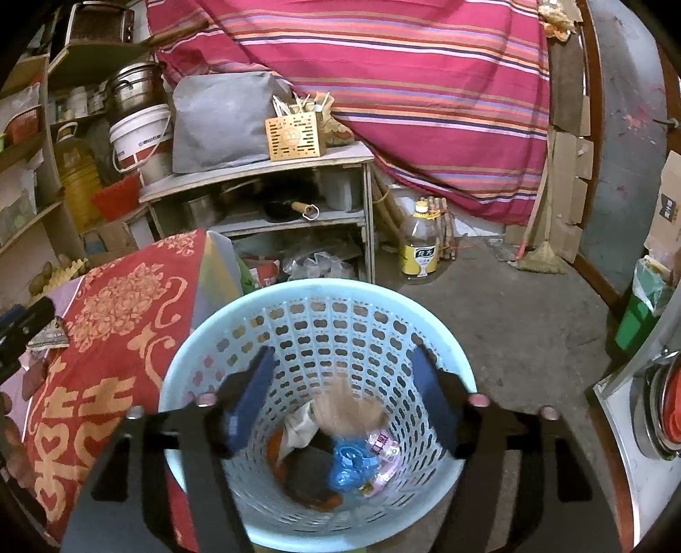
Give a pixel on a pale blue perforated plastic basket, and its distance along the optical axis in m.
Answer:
(316, 337), 0.306 m

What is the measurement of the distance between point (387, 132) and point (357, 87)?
0.22m

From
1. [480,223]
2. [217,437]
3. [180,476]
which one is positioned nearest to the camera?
[217,437]

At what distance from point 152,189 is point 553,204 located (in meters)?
1.84

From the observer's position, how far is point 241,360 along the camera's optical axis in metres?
0.26

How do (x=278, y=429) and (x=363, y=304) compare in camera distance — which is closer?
(x=363, y=304)

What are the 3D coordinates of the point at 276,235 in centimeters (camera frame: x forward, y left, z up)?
(102.2, 26.3, 17.6)

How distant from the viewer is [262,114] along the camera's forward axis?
0.63 metres

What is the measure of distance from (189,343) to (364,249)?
749 millimetres

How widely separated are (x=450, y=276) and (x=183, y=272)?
102.5 cm

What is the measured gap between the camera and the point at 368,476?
0.24m

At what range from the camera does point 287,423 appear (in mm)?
296

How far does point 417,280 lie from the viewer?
41.41 inches

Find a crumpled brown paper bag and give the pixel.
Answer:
(348, 410)

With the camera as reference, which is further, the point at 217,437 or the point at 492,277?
the point at 492,277

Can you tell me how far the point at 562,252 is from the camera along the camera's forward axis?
1065mm

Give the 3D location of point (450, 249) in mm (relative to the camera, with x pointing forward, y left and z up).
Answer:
(1165, -515, 143)

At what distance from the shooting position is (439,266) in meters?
1.15

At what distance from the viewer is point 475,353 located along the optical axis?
0.75 m
